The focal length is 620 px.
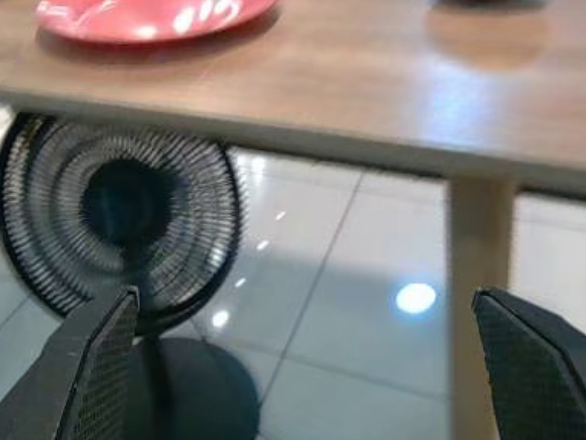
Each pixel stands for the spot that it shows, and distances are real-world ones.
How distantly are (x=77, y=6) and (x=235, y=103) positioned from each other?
0.723ft

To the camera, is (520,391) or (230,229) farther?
(230,229)

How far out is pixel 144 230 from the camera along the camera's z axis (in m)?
0.726

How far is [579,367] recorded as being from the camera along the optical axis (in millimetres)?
82

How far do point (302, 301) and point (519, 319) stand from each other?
1181 mm

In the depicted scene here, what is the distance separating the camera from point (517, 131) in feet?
1.118

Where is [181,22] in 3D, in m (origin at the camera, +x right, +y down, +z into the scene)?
(-0.085, -0.151, 0.470)

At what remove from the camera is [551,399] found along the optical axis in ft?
0.270

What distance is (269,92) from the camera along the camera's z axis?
38.3 centimetres

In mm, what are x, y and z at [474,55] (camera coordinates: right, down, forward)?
(119, -108, 422)

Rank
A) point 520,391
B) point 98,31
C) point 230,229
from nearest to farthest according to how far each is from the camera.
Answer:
point 520,391 < point 98,31 < point 230,229

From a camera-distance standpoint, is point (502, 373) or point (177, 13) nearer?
point (502, 373)

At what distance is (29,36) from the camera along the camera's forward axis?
47.4 centimetres

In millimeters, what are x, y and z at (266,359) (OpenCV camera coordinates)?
(-51, 261, 1153)

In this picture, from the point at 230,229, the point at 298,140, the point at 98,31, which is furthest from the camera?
the point at 230,229

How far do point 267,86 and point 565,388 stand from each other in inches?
13.12

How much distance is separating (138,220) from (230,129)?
0.392 meters

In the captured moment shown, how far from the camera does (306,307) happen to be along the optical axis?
4.115 feet

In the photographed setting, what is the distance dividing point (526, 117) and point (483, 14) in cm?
16.2

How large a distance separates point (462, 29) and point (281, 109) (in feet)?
0.570

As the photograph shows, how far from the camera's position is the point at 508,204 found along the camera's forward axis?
46.7 cm

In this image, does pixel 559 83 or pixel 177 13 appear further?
pixel 177 13

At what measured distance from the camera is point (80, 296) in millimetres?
731
